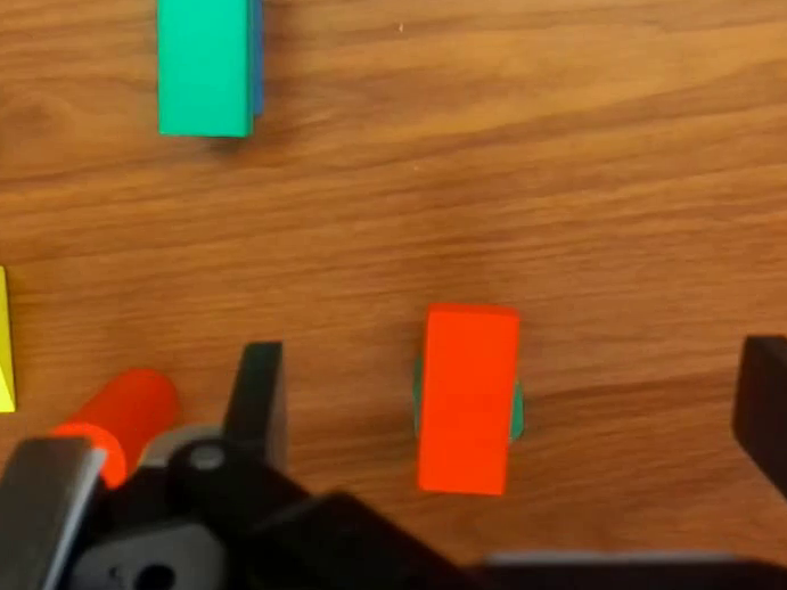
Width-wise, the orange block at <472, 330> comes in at 3 cm.
